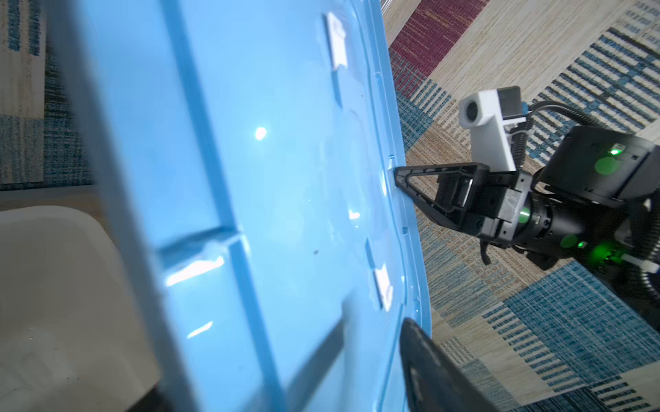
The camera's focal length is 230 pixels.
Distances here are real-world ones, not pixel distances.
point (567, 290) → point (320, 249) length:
693 mm
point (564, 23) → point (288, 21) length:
661 mm
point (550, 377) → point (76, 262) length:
880 mm
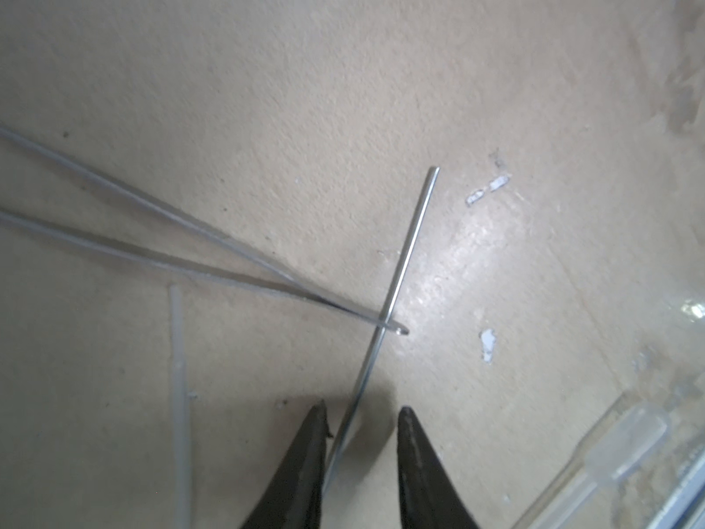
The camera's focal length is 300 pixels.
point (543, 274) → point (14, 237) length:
160 mm
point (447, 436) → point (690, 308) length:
107 mm
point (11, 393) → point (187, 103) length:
91 mm
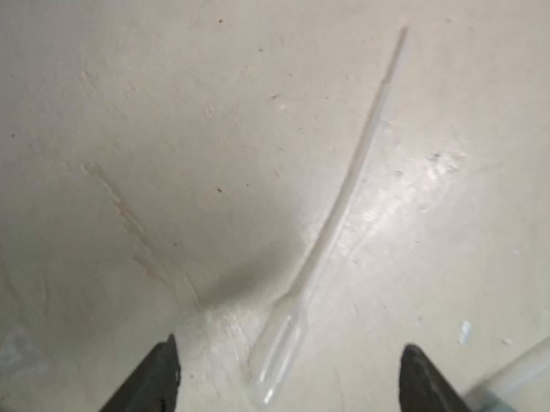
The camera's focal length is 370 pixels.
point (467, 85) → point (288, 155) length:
79 mm
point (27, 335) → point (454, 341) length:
163 mm
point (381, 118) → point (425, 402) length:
91 mm
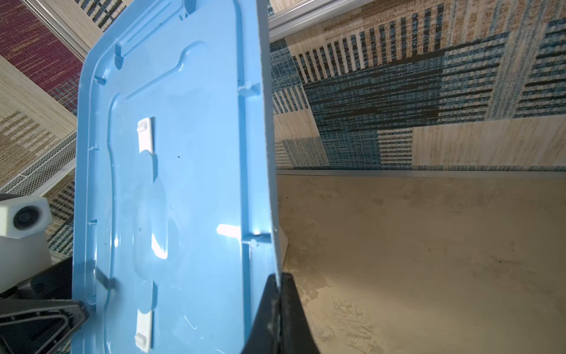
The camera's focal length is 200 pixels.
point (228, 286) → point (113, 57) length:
232 mm
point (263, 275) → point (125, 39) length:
231 mm
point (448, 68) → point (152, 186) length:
453 mm
